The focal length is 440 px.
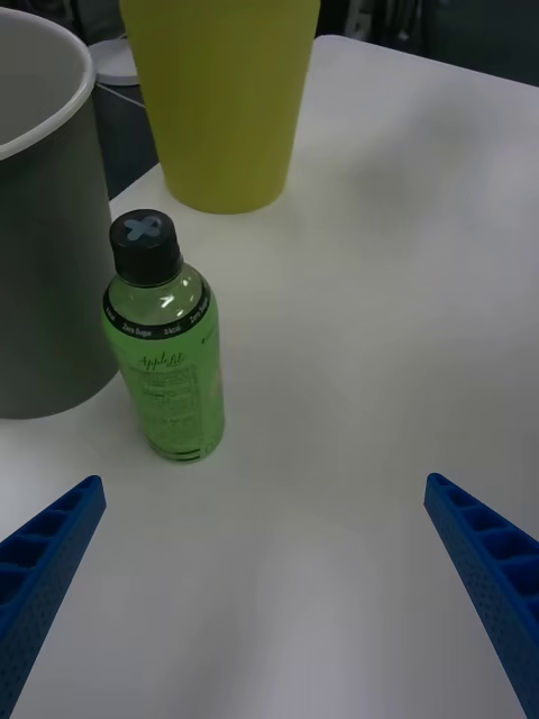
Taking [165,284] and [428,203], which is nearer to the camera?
[165,284]

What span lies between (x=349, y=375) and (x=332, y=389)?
0.023 m

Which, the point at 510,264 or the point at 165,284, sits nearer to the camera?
the point at 165,284

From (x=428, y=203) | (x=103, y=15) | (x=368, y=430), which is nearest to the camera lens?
(x=368, y=430)

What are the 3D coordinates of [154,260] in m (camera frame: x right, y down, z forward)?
(-0.051, -0.046, 0.199)

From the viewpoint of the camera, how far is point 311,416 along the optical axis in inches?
15.02

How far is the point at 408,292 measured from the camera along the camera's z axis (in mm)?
472

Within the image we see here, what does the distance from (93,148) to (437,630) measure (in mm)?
378

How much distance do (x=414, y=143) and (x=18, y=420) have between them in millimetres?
635

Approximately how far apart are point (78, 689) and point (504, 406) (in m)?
0.388

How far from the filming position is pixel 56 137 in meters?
0.218

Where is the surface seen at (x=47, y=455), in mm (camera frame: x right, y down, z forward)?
(-177, 75, 353)

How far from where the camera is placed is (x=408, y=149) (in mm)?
640

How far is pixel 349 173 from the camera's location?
1.967 ft

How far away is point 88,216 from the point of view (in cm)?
27.2

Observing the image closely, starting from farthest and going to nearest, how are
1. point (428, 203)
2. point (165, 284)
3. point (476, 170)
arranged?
1. point (476, 170)
2. point (428, 203)
3. point (165, 284)

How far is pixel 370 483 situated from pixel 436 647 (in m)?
0.114

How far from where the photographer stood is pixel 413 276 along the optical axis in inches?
19.14

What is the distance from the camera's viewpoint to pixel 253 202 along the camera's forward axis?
21.01 inches

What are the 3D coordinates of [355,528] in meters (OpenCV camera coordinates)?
(0.065, 0.124, 0.328)

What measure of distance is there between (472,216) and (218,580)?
1.673ft

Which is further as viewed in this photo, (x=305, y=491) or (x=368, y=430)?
(x=368, y=430)

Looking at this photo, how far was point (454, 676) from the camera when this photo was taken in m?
0.278
